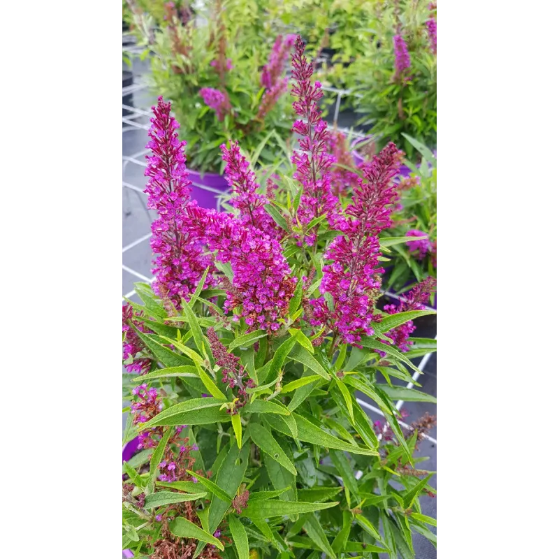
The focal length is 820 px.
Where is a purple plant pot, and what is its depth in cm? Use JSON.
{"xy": [207, 189], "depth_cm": 158.3}
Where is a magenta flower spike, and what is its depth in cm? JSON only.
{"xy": [171, 212], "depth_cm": 71.1}
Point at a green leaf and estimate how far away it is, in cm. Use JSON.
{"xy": [283, 508], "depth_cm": 69.2}
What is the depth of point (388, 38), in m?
1.61
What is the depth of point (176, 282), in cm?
75.9
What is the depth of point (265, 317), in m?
0.69
